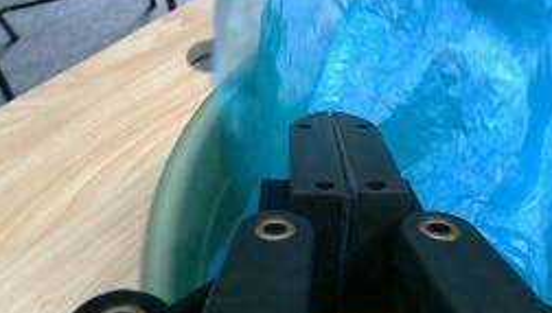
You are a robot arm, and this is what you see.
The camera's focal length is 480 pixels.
Please give distance of the spot at [204, 66] from the spot at [101, 136]. Measure in centimetres. Return JSON.
Answer:
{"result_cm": 11.9}
Find the depth of the spot at [3, 9]. Measure in centimetres. Return JSON.
Answer:
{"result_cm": 125.8}
What's the depth to the spot at [101, 136]? Measure in centimetres. Return JSON.
Answer:
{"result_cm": 40.5}
Depth reading at the spot at [305, 268]? Measure in centimetres. Return JSON.
Answer:
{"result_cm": 6.5}
Where along the depth axis is the spot at [106, 82], counting from the camera? Measure in centimetres. Return JSON.
Answer:
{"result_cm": 44.4}
Which is the far one, the spot at [143, 152] or the spot at [421, 272]? Return JSON.
Answer:
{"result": "spot at [143, 152]"}
Not the pixel distance, the real one: how far is the spot at [421, 272] from the spot at [3, 9]? Measure in centimetres. Return JSON.
Answer:
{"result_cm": 146.3}
What depth does the camera see the spot at [204, 66] at? Measure in centimetres. Return JSON.
Answer:
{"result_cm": 46.0}
